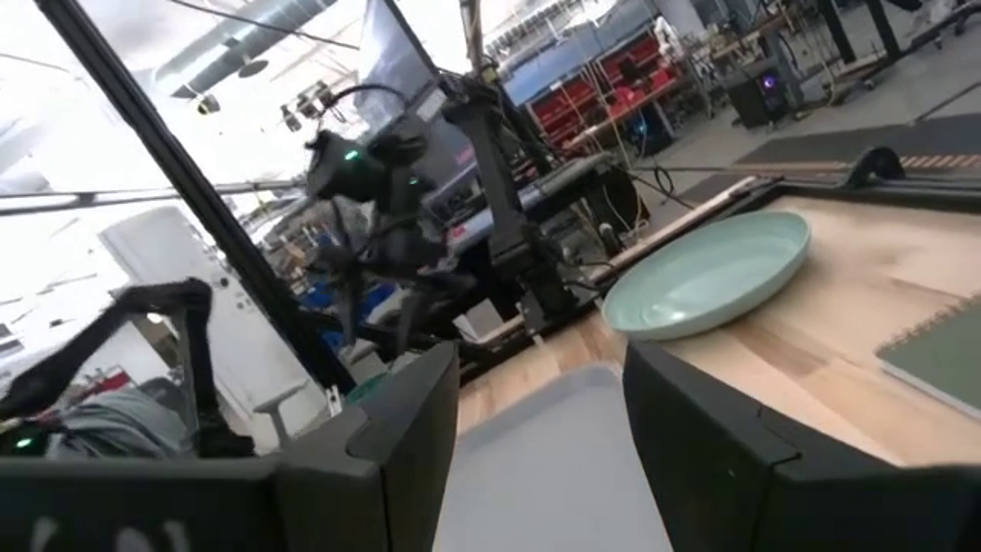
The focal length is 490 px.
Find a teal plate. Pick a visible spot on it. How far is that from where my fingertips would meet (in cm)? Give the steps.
Where the fingertips would meet: at (543, 361), depth ≈ 10.9 cm
Teal plate: at (721, 270), depth ≈ 63.3 cm
Forward = object depth - fingertip depth = 63.3 - 10.9 = 52.4 cm
Right of the fingertips ≈ 28.1 cm
Down from the fingertips ≈ -2.8 cm
Straight-line distance = √(forward² + right² + down²) = √(52.4² + 28.1² + (-2.8)²) = 59.5 cm
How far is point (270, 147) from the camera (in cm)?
427.1
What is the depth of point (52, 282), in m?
3.723
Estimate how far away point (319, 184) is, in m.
0.535
